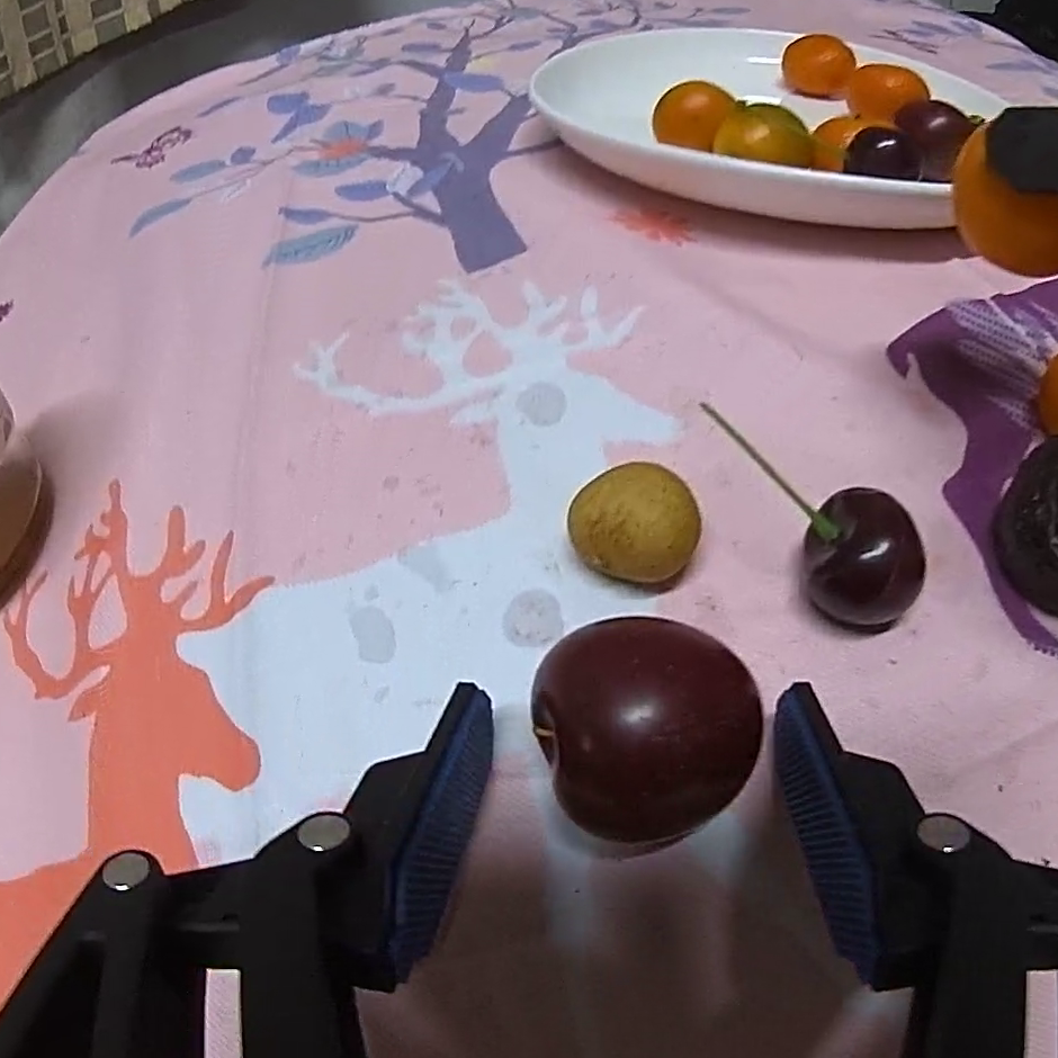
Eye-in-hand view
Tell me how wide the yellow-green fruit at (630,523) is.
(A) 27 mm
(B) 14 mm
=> A
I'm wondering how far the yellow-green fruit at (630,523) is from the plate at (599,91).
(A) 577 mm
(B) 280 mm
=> B
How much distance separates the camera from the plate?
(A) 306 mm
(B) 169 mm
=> A
